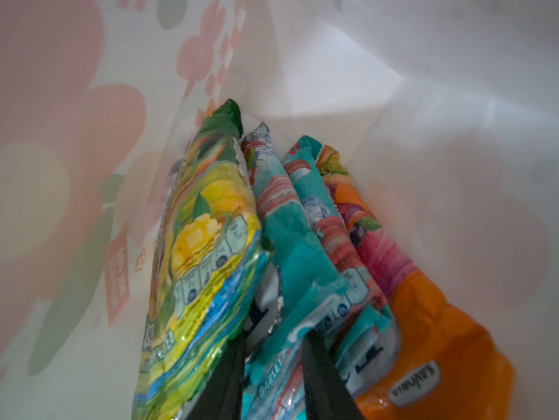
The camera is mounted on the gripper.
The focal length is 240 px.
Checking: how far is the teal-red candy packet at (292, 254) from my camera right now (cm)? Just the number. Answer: 9.4
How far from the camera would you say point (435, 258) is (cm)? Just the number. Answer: 13.4
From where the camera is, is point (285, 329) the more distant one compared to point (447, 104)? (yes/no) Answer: No.
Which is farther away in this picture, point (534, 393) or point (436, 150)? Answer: point (436, 150)
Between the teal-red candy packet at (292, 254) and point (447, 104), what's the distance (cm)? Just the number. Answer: 12.3
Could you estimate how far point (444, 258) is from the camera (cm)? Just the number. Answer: 13.1
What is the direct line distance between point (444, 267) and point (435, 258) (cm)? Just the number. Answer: 0.6
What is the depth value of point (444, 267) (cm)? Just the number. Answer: 13.1
